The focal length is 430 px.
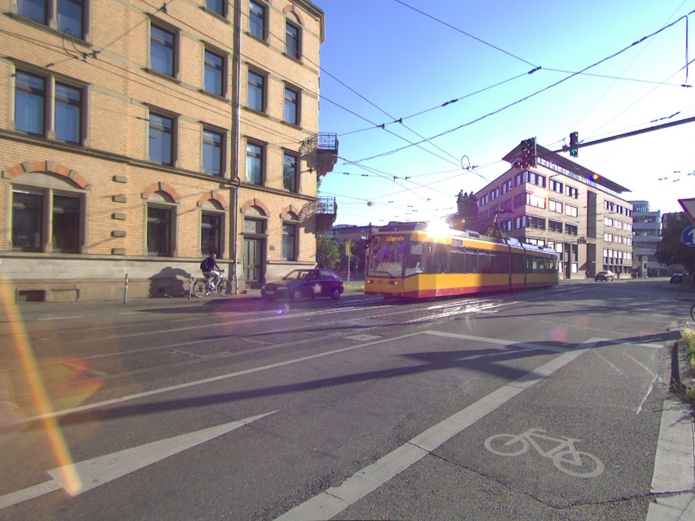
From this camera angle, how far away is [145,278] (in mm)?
16678

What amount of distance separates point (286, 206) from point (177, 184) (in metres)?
6.14

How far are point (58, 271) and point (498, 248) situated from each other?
2199 centimetres

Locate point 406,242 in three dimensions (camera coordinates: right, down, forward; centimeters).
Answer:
(251, -71, 1793)

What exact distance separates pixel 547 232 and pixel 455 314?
70.0m

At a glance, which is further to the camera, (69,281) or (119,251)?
(119,251)

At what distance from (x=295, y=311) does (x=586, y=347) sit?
790cm

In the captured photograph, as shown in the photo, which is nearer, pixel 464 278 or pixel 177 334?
pixel 177 334

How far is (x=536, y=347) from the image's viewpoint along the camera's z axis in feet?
25.4

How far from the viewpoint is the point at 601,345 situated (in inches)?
320

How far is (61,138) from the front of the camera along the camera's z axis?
48.1ft

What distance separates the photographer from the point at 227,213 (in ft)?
64.6

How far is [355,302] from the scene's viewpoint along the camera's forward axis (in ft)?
51.8

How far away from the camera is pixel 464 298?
1898 centimetres

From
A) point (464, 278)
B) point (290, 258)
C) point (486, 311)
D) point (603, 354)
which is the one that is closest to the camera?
point (603, 354)

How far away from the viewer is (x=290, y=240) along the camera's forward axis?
76.5 ft

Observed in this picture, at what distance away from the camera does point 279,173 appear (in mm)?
22105

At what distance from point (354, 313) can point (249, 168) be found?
11.3m

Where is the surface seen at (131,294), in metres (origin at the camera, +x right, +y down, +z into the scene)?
(-8.02, 1.21, 16.18)

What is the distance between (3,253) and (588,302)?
20711 millimetres

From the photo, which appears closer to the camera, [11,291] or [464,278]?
[11,291]

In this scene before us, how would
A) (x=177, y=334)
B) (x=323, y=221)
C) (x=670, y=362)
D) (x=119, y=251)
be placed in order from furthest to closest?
(x=323, y=221) → (x=119, y=251) → (x=177, y=334) → (x=670, y=362)

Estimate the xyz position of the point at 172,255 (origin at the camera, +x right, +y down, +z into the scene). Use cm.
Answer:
(-703, -19, 1748)
